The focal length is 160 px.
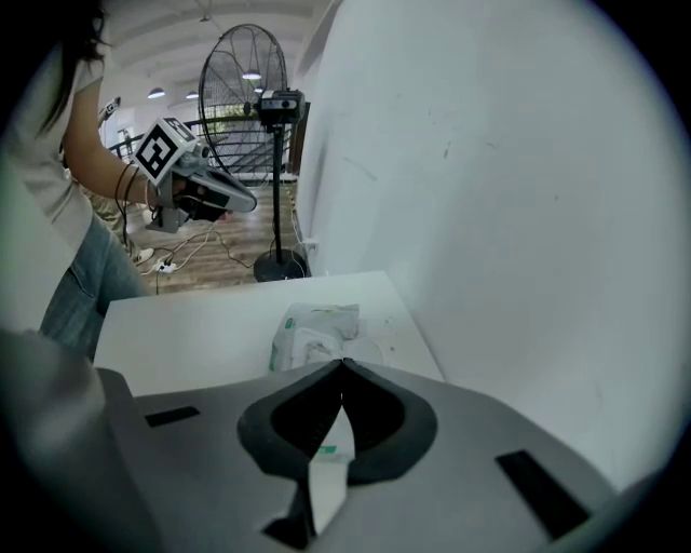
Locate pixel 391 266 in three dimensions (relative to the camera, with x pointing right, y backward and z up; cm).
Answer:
(9.6, -33.9, 3.0)

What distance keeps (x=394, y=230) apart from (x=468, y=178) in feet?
0.556

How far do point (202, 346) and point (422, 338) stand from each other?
0.351 metres

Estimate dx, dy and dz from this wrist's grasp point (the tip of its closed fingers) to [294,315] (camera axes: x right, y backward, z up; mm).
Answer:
(-60, -95, 7)

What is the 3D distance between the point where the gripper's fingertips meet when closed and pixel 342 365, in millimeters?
10

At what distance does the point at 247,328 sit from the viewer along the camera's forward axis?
0.213m

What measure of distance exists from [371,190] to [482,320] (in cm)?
36.4

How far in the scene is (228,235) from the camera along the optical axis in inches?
46.55

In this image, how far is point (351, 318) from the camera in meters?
0.223

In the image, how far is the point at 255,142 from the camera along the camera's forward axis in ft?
5.395

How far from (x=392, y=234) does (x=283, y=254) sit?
97.1cm

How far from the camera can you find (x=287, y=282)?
0.278 metres

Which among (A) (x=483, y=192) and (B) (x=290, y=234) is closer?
(A) (x=483, y=192)

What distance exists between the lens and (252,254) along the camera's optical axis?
114.1cm

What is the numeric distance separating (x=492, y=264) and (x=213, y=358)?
0.384 m

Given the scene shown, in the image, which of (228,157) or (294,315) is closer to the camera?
(294,315)

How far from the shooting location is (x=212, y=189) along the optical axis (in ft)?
0.539

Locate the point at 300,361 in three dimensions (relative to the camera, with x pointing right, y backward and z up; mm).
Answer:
(-49, -161, -87)

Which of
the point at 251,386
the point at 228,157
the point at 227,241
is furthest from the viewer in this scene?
the point at 228,157

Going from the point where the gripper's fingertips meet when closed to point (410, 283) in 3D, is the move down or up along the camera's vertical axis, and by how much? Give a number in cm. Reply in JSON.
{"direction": "up", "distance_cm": 4.7}

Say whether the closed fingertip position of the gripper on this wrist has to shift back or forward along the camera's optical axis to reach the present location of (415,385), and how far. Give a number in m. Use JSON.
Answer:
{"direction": "back", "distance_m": 0.036}

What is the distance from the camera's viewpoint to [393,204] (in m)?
0.315

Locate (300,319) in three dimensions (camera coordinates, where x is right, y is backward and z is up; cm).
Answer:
(-5.8, -19.8, -4.9)

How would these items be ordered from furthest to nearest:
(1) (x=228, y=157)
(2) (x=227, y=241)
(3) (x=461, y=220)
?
(1) (x=228, y=157) > (2) (x=227, y=241) > (3) (x=461, y=220)

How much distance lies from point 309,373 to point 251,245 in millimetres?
1368

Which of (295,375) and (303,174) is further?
(303,174)

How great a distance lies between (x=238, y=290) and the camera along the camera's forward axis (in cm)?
24.5
